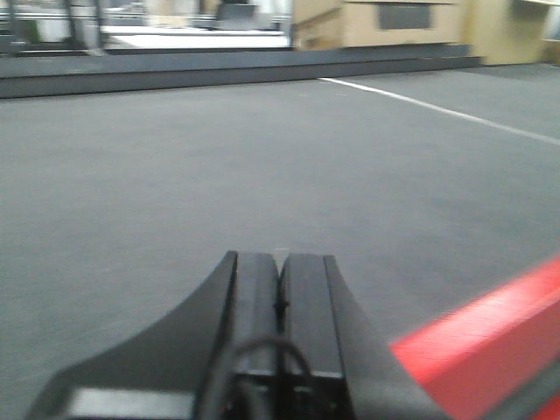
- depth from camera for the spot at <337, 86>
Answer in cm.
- Approx. 123.5 cm
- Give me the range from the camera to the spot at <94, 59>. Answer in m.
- Approx. 1.030 m
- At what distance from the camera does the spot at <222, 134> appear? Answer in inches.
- Approx. 29.3 in
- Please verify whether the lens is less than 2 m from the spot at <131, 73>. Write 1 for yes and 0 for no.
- 1
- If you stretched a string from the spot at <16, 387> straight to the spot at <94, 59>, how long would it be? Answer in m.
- Approx. 0.935 m
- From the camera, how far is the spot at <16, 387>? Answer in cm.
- Approx. 24.5 cm
